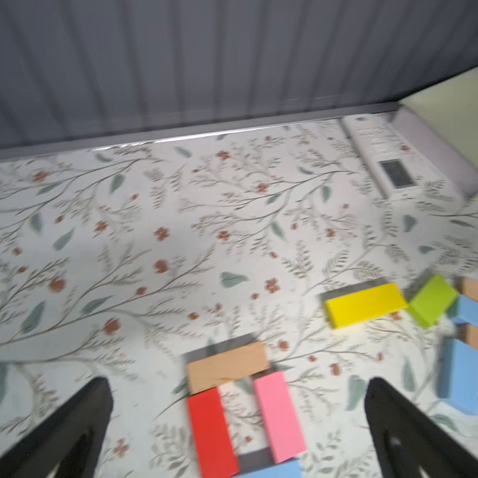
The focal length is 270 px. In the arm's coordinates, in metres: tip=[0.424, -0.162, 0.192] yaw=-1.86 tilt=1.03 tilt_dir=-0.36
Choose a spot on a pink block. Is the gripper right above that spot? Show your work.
Pink block: at (278, 410)
Spot straight below the gripper: (215, 405)
Gap right in the picture: about 0.055 m
Gap up in the picture: about -0.003 m
Picture right, in the arm's axes = (cos(yaw), sin(yaw)) = (cos(-1.86), sin(-1.86)) = (-0.285, -0.958)
Picture up, in the arm's axes = (-sin(yaw), cos(yaw)) = (0.958, -0.285)
Move = gap right * picture right + gap up * picture up = 0.055 * (-0.285, -0.958) + (-0.003) * (0.958, -0.285) = (-0.019, -0.052) m
Target = tip + move = (0.424, -0.162) + (-0.019, -0.052) = (0.405, -0.214) m
Distance to move = sqrt((-0.019)^2 + (-0.052)^2) = 0.055 m
Lined up (within 0.02 m)? 0.055 >= 0.02, so no
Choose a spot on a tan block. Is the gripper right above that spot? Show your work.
Tan block: at (225, 367)
Spot straight below the gripper: (215, 405)
Gap right in the picture: about 0.008 m
Gap up in the picture: about 0.029 m
Picture right, in the arm's axes = (cos(yaw), sin(yaw)) = (cos(-1.86), sin(-1.86)) = (-0.285, -0.958)
Picture up, in the arm's axes = (-sin(yaw), cos(yaw)) = (0.958, -0.285)
Move = gap right * picture right + gap up * picture up = 0.008 * (-0.285, -0.958) + 0.029 * (0.958, -0.285) = (0.026, -0.016) m
Target = tip + move = (0.424, -0.162) + (0.026, -0.016) = (0.450, -0.178) m
Distance to move = sqrt(0.026^2 + (-0.016)^2) = 0.031 m
Lined up (within 0.02 m)? 0.031 >= 0.02, so no
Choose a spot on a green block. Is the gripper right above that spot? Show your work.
Green block: at (434, 297)
Spot straight below the gripper: (215, 405)
Gap right in the picture: about 0.246 m
Gap up in the picture: about 0.099 m
Picture right, in the arm's axes = (cos(yaw), sin(yaw)) = (cos(-1.86), sin(-1.86)) = (-0.285, -0.958)
Picture up, in the arm's axes = (-sin(yaw), cos(yaw)) = (0.958, -0.285)
Move = gap right * picture right + gap up * picture up = 0.246 * (-0.285, -0.958) + 0.099 * (0.958, -0.285) = (0.025, -0.264) m
Target = tip + move = (0.424, -0.162) + (0.025, -0.264) = (0.449, -0.426) m
Distance to move = sqrt(0.025^2 + (-0.264)^2) = 0.265 m
Lined up (within 0.02 m)? 0.265 >= 0.02, so no
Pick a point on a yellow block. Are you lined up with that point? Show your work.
Yellow block: at (368, 304)
Spot straight below the gripper: (215, 405)
Gap right in the picture: about 0.163 m
Gap up in the picture: about 0.089 m
Picture right, in the arm's axes = (cos(yaw), sin(yaw)) = (cos(-1.86), sin(-1.86)) = (-0.285, -0.958)
Picture up, in the arm's axes = (-sin(yaw), cos(yaw)) = (0.958, -0.285)
Move = gap right * picture right + gap up * picture up = 0.163 * (-0.285, -0.958) + 0.089 * (0.958, -0.285) = (0.039, -0.182) m
Target = tip + move = (0.424, -0.162) + (0.039, -0.182) = (0.463, -0.344) m
Distance to move = sqrt(0.039^2 + (-0.182)^2) = 0.186 m
Lined up (within 0.02 m)? 0.186 >= 0.02, so no
